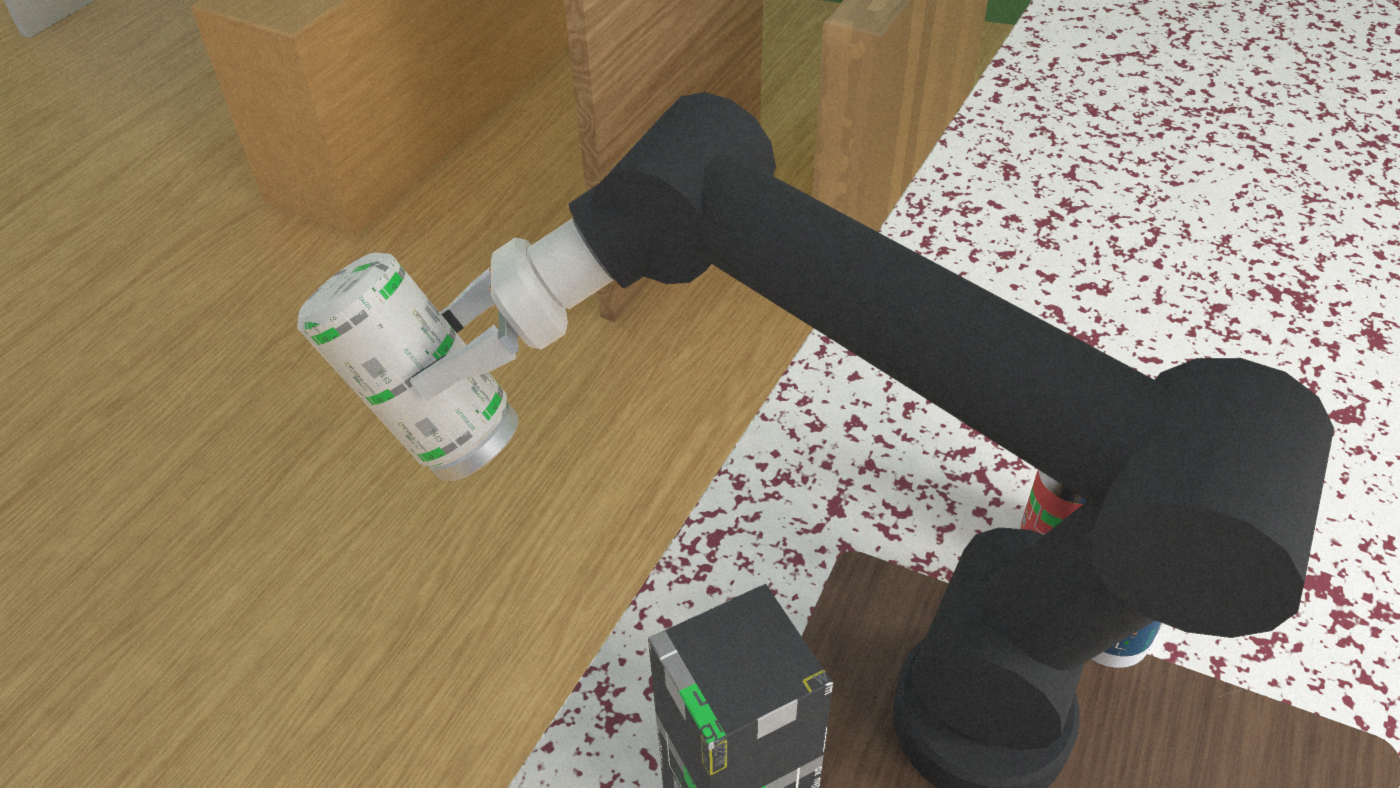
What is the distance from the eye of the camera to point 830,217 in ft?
2.175

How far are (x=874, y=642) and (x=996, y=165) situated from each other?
0.576m

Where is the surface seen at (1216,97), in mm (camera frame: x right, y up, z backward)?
(557, 320, -1245)

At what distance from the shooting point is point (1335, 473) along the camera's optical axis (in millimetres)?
896

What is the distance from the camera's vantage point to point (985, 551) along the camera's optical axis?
0.683 metres

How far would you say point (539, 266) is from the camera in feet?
2.453

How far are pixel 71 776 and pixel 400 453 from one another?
617 millimetres

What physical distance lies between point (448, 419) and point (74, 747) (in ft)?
3.468

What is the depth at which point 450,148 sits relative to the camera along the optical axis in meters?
2.340

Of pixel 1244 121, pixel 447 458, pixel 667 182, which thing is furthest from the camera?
pixel 1244 121

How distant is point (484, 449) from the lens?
30.81 inches

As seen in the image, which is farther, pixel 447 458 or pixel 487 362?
pixel 447 458

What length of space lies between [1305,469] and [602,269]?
16.80 inches

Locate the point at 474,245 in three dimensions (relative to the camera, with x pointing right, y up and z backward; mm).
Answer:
(-419, 276, -2146)

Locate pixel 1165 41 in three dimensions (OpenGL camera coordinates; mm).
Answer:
(534, 404, -1323)

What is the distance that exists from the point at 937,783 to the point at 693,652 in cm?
23.8

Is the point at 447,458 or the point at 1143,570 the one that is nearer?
the point at 1143,570

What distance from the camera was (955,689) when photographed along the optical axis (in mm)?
657

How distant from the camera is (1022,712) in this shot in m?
0.641

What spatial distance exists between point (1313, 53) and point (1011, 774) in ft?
3.265

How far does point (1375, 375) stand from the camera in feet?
3.165

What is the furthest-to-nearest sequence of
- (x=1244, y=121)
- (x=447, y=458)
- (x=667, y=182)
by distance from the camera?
1. (x=1244, y=121)
2. (x=447, y=458)
3. (x=667, y=182)
